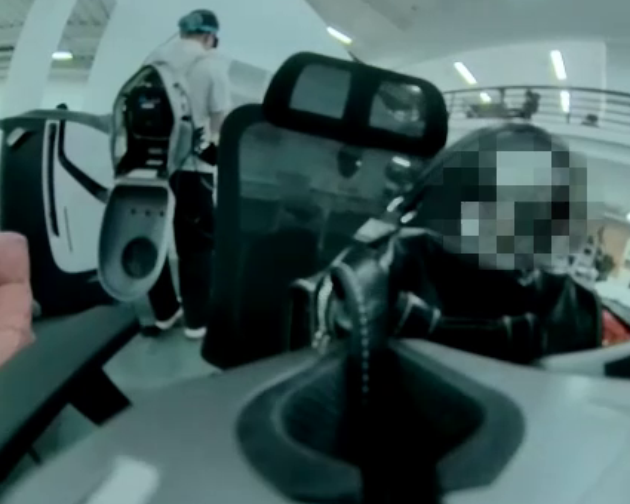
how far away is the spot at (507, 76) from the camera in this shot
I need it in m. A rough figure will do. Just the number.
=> 2.40
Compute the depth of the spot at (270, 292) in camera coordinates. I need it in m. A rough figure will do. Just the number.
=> 0.42
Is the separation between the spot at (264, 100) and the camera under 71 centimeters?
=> yes
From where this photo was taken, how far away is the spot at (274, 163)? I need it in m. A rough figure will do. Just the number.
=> 0.40
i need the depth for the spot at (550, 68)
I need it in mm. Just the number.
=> 1700
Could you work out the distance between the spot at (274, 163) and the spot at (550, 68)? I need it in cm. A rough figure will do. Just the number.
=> 517
